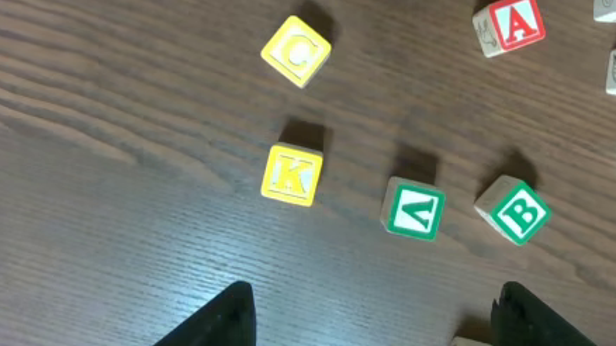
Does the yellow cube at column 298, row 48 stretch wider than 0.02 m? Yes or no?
yes
